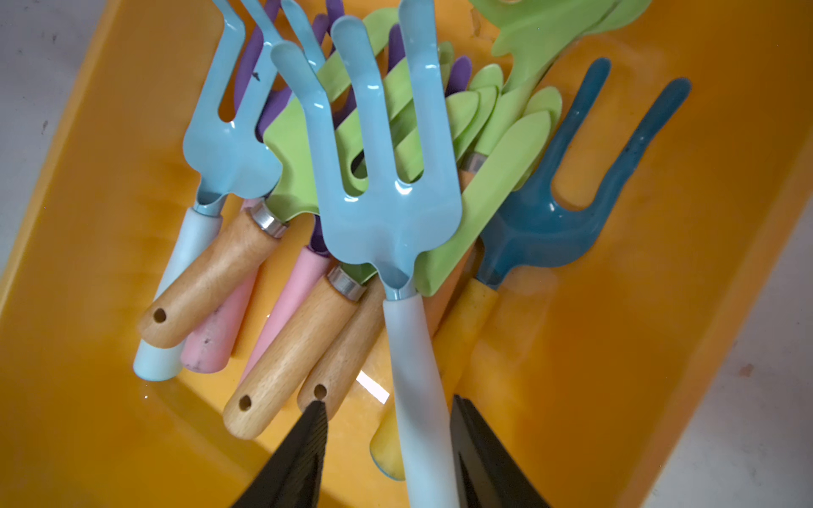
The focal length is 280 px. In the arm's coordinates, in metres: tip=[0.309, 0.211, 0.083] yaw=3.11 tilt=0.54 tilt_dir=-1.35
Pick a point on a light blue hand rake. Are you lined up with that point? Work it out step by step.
Light blue hand rake: at (386, 211)
Spot straight below the gripper: (405, 389)
Error right in the picture ≈ -0.010 m
Error up in the picture ≈ 0.071 m
Picture right, in the arm's axes = (cos(yaw), sin(yaw)) = (cos(3.11), sin(3.11)) = (-1.000, 0.032)
Picture up, in the arm's axes = (-sin(yaw), cos(yaw)) = (-0.032, -1.000)
Move = error right × picture right + error up × picture up = -0.010 × (-1.000, 0.032) + 0.071 × (-0.032, -1.000) = (0.008, -0.071) m
Target = tip + move = (0.309, 0.211) + (0.008, -0.071) = (0.317, 0.140) m
Distance to move = √(0.008² + (-0.071)²) = 0.071 m
Lined up (within 0.02 m)? 0.071 ≥ 0.02, so no
